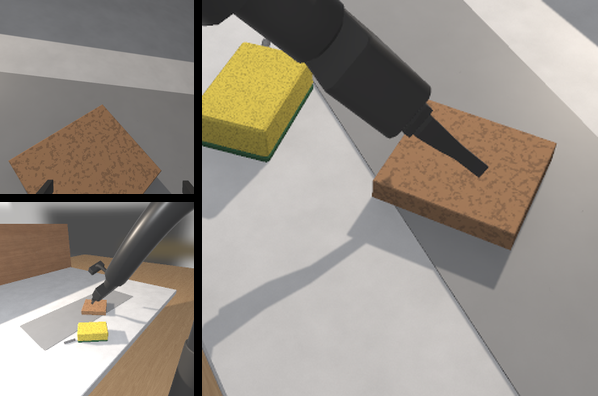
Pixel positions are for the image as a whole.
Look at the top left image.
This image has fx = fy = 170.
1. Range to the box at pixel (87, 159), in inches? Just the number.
7.2
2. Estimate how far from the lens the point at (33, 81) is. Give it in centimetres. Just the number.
25.3
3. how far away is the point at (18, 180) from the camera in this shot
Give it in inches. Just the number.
7.1
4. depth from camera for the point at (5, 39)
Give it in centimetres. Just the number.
29.4
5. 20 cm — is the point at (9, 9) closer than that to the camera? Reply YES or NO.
NO
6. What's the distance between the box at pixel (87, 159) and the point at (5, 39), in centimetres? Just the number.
24.0
